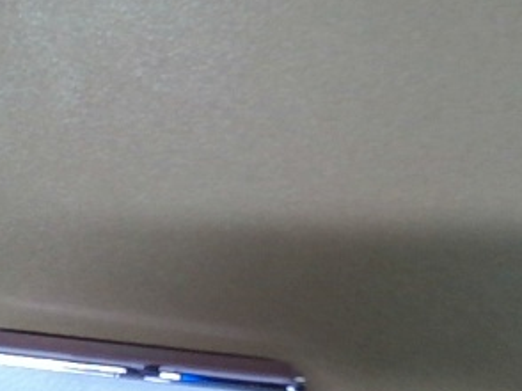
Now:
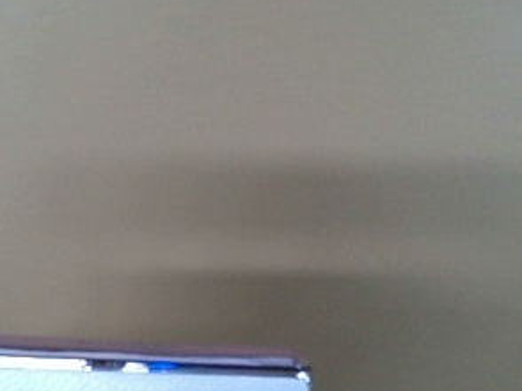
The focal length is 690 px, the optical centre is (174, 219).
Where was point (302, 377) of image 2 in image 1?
moved
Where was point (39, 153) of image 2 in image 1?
out of view
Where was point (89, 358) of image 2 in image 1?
moved
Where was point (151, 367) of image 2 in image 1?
moved
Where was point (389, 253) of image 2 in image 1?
out of view
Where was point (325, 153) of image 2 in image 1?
out of view
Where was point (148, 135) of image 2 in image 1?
out of view
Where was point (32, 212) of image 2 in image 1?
out of view
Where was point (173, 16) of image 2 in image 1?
out of view
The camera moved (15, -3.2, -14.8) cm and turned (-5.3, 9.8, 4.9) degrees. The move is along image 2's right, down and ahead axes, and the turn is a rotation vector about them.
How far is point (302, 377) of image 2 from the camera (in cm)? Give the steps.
Match in image 1: it moved, so can't triangulate
Depth ≈ 13.3 cm
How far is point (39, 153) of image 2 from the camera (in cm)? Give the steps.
Match in image 1: out of view, so can't triangulate
Depth ≈ 29.0 cm
